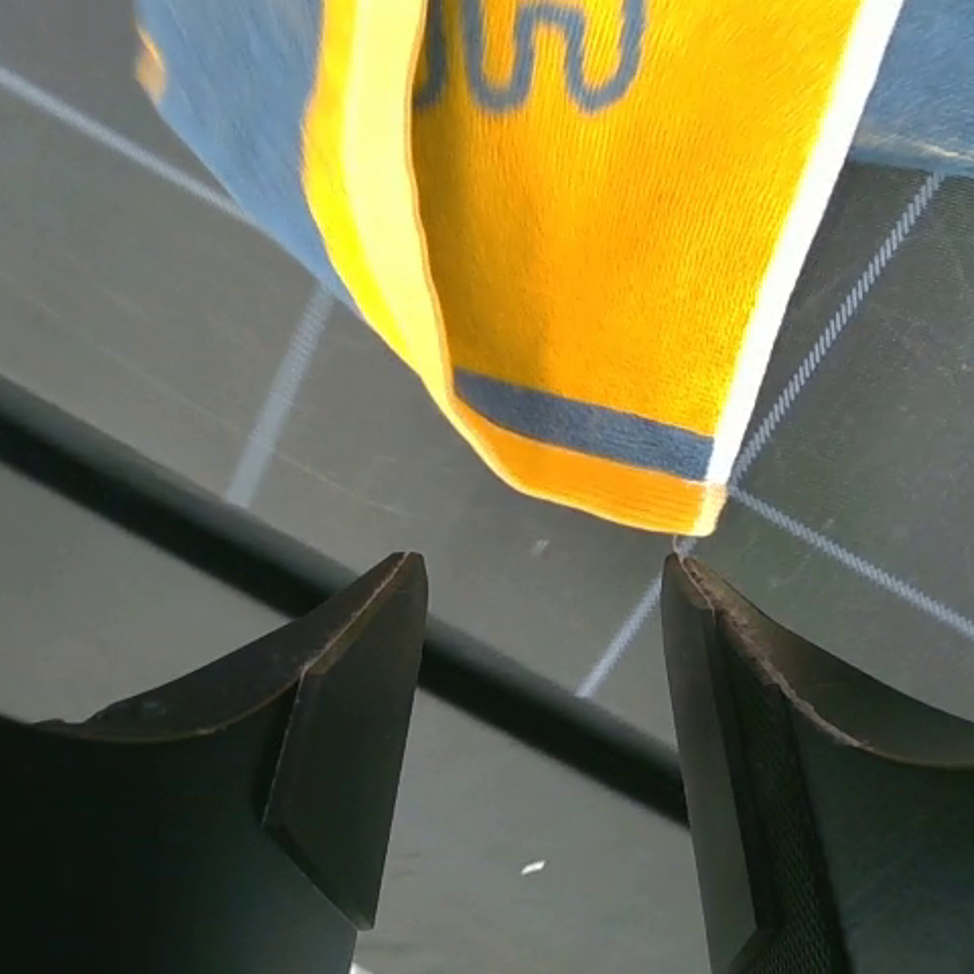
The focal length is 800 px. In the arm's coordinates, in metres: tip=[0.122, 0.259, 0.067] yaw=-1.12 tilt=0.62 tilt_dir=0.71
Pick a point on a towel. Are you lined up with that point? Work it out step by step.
Towel: at (563, 197)
Where the gripper would land, going straight down: (574, 516)
Error right in the picture: about -0.003 m
Error up in the picture: about 0.072 m
Picture right, in the arm's axes = (cos(yaw), sin(yaw)) = (cos(-1.12), sin(-1.12)) = (0.436, -0.900)
Picture up, in the arm's axes = (-sin(yaw), cos(yaw)) = (0.900, 0.436)
Move = error right * picture right + error up * picture up = -0.003 * (0.436, -0.900) + 0.072 * (0.900, 0.436) = (0.063, 0.034) m
New position = tip + move = (0.122, 0.259) + (0.063, 0.034) = (0.185, 0.293) m
Distance to move = sqrt(0.063^2 + 0.034^2) = 0.072 m
Lined up (within 0.02 m)? 0.072 >= 0.02, so no
